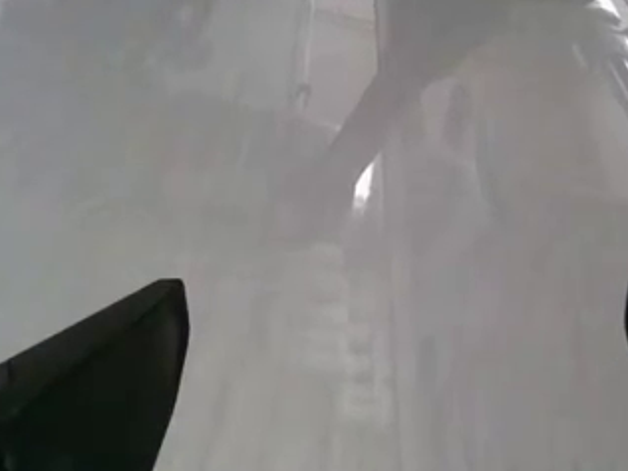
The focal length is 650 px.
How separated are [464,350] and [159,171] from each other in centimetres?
12.2

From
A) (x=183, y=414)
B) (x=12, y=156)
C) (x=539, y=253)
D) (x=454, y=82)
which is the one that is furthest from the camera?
(x=454, y=82)

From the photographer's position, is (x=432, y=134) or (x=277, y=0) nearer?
(x=432, y=134)

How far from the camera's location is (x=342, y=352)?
7.81 inches

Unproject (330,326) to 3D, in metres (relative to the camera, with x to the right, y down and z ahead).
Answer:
(0.006, 0.028, 0.204)

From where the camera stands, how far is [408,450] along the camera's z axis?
0.18 meters

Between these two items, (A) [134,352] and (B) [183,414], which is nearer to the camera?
(A) [134,352]

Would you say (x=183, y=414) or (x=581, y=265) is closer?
(x=183, y=414)

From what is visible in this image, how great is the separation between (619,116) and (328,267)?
0.697ft

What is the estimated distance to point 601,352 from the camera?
22.0 cm

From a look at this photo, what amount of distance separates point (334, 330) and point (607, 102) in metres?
0.23

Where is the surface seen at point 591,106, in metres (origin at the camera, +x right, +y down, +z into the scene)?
(0.150, -0.070, 0.338)

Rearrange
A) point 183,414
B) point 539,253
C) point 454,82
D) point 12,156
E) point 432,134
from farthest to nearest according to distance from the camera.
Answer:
point 454,82 → point 432,134 → point 539,253 → point 12,156 → point 183,414

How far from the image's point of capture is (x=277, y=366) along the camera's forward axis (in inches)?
7.50

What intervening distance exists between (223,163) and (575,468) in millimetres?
156

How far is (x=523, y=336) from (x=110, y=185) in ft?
0.49

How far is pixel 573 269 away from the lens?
0.809ft

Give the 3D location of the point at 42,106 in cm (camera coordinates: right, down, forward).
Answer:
(-10.0, -4.8, 24.3)

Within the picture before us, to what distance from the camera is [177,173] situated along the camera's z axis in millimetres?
234

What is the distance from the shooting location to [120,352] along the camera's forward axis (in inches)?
3.39

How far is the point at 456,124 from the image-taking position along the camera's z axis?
29.7 centimetres

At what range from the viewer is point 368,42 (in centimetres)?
32.9

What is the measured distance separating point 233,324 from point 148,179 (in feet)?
0.22
